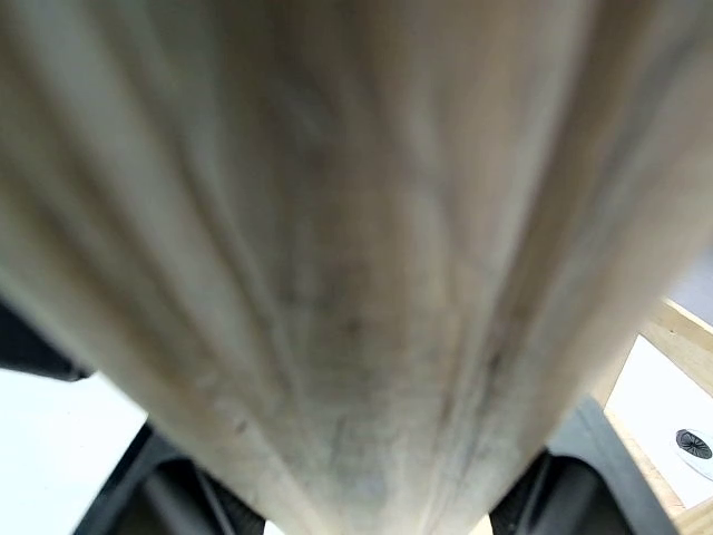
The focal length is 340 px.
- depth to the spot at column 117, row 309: 5.3 cm
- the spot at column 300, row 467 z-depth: 6.2 cm
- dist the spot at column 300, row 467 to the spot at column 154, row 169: 5.4 cm
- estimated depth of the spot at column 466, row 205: 4.7 cm
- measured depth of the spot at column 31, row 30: 4.4 cm
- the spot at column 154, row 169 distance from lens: 4.6 cm
